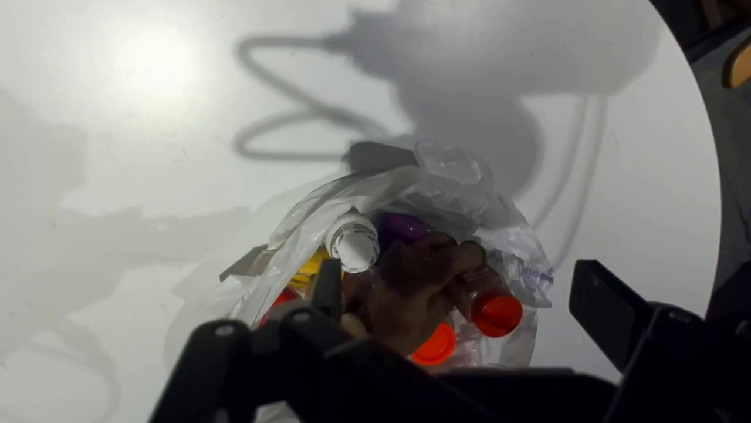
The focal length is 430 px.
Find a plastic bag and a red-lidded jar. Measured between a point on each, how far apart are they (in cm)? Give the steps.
Plastic bag: pixel (442, 190), depth ~ 34.7 cm
Red-lidded jar: pixel (489, 306), depth ~ 36.7 cm
Difference in the image plane ~ 10.7 cm
Depth difference = 36.7 - 34.7 = 2.0 cm
Total distance = sqrt(difference in the image plane**2 + depth difference**2) = sqrt(10.7**2 + 2.0**2) = 10.9 cm
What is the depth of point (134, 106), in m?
0.355
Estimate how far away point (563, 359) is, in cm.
57.2
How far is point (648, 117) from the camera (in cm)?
47.1
